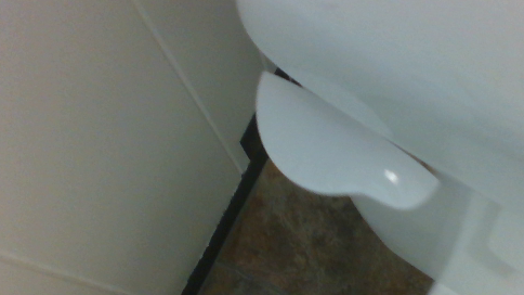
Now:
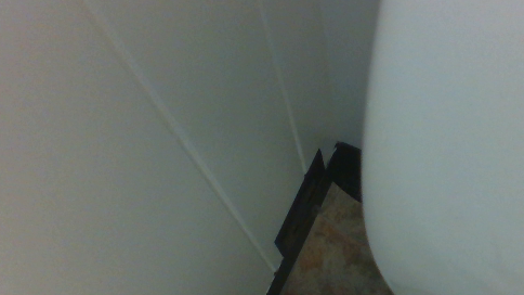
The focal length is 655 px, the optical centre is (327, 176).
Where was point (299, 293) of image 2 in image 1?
[267, 199]
